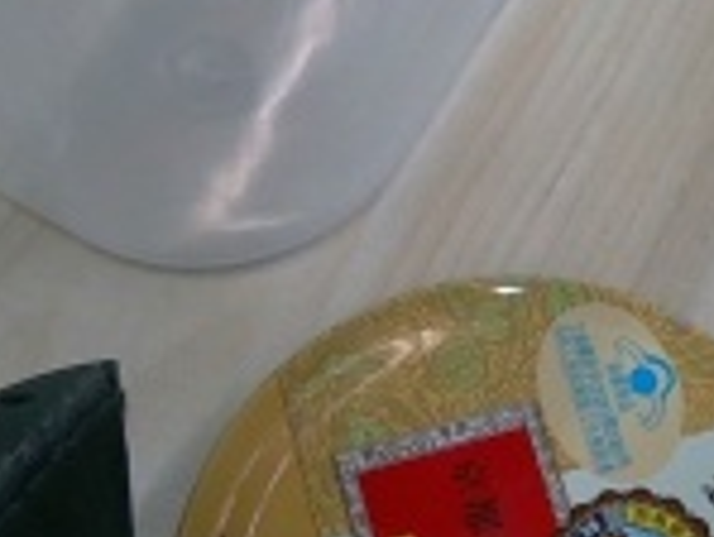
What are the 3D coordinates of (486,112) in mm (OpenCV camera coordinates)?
(18, -21, 144)

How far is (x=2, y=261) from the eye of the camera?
5.46 inches

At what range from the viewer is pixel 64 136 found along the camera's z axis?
144 mm

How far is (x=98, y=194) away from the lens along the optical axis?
14.1 centimetres

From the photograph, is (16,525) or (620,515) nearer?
(16,525)

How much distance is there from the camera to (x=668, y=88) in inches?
5.70

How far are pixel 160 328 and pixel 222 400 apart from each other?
0.01 meters

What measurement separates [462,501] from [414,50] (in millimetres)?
70

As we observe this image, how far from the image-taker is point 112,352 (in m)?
0.13

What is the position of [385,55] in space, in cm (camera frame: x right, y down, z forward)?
(0.4, -2.9, 14.7)

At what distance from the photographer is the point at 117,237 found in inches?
5.46

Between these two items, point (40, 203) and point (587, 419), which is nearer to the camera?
point (587, 419)

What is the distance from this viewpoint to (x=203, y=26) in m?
0.15

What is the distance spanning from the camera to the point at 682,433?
0.339 feet

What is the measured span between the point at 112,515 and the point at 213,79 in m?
0.07

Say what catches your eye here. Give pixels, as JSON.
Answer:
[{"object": "clear box", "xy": [150, 16]}]

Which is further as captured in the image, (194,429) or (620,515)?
(194,429)
